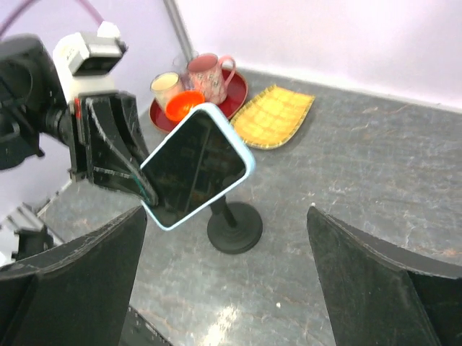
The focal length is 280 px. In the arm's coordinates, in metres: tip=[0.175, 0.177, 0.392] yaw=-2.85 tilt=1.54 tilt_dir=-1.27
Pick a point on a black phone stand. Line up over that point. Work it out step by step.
Black phone stand: pixel (234, 227)
Spot straight below the gripper: (288, 335)
Gap right in the picture ≈ -0.079 m
Gap up in the picture ≈ 0.189 m
Picture right, in the arm's axes = (cos(yaw), sin(yaw)) = (cos(-2.85), sin(-2.85)) = (-0.958, -0.287)
Picture up, in the arm's axes = (-sin(yaw), cos(yaw)) = (0.287, -0.958)
Move = gap right * picture right + gap up * picture up = -0.079 * (-0.958, -0.287) + 0.189 * (0.287, -0.958) = (0.130, -0.158) m
New position = tip + move = (0.175, 0.177) + (0.130, -0.158) = (0.305, 0.019) m
Distance to move = sqrt(0.130^2 + (-0.158)^2) = 0.205 m
Lined up already (within 0.02 m)? 0.205 >= 0.02, so no
